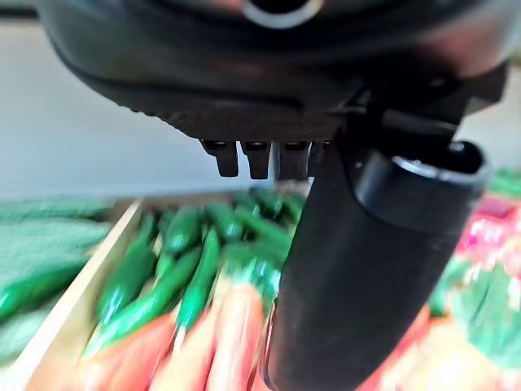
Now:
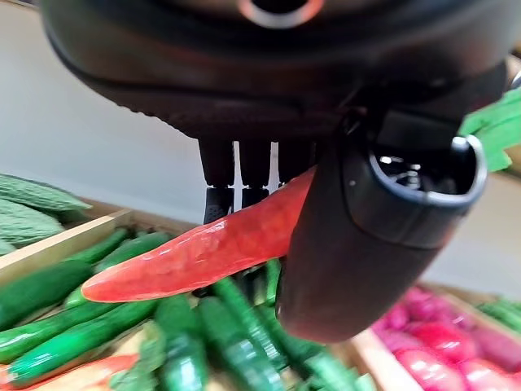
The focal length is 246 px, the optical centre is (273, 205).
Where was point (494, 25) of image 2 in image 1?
on the gripper
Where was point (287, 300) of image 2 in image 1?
on the gripper
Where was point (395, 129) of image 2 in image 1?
on the gripper
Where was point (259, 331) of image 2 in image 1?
hidden
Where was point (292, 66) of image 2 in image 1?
on the gripper
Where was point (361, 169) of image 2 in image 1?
on the gripper
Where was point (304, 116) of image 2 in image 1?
on the gripper
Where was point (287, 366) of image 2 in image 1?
hidden
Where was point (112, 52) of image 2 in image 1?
on the gripper
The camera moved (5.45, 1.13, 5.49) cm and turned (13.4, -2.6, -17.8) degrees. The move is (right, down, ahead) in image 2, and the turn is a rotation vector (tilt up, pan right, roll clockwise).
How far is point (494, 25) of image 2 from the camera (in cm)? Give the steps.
In image 1: it moves with the camera, so can't triangulate
Estimated depth ≈ 3.8 cm
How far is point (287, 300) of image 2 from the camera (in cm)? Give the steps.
In image 1: it moves with the camera, so can't triangulate
Estimated depth ≈ 8.8 cm
